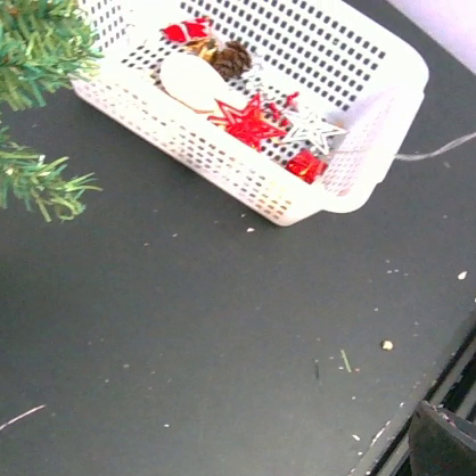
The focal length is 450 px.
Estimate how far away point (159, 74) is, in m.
0.480
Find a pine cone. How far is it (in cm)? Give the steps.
Pixel: (231, 62)
Edge pixels: (223, 50), (243, 72)
Apparent size = sqrt((243 - 223)^2 + (72 - 50)^2) = 30 px
True size ≈ 3.4 cm
Depth = focal length * true size / apparent size = 450 * 3.4 / 30 = 51.0 cm
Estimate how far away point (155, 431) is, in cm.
36.1
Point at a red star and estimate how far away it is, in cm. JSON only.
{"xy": [244, 124], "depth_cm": 49.2}
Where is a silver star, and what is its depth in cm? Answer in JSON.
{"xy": [310, 128], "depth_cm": 52.1}
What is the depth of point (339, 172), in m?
0.455
